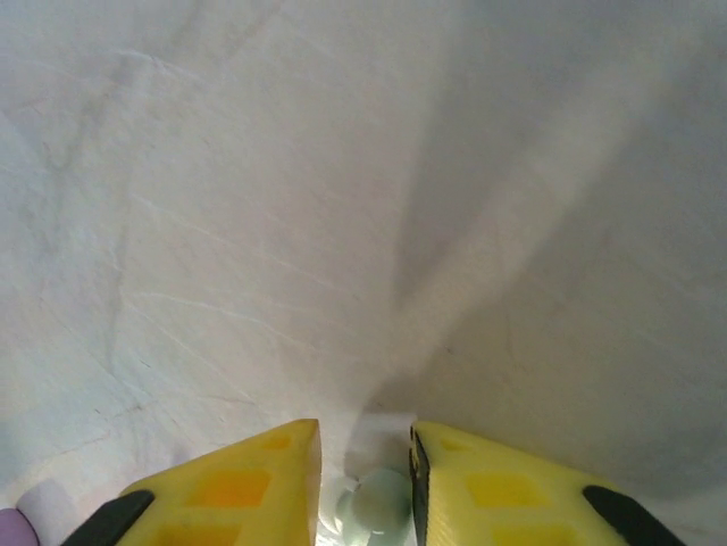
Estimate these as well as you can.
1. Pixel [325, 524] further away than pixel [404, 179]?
Yes
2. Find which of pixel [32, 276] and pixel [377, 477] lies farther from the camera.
Pixel [32, 276]
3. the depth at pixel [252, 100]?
0.085 m
